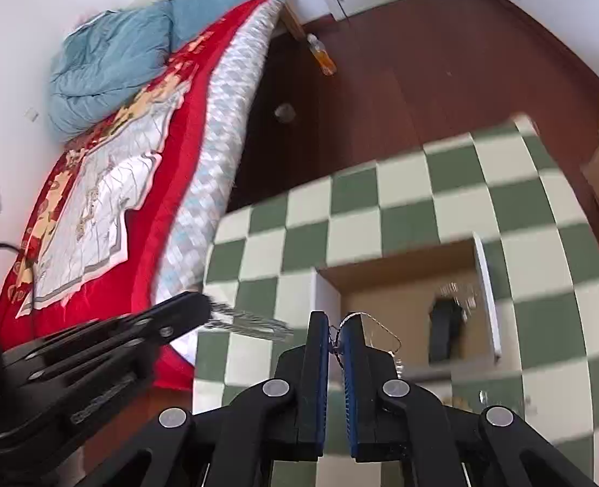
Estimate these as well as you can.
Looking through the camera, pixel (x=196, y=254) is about 60.7 cm away.
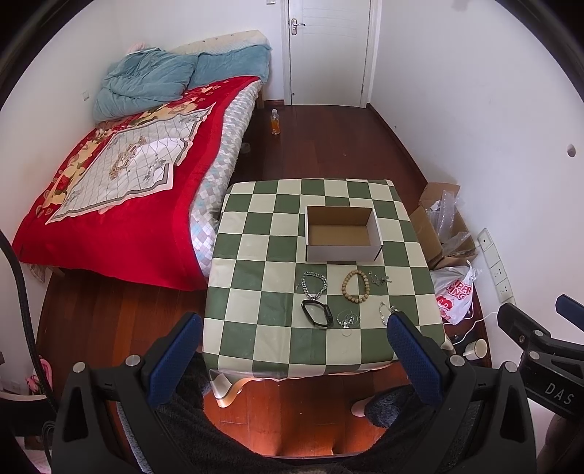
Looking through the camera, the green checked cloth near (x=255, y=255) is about 55.1 cm away.
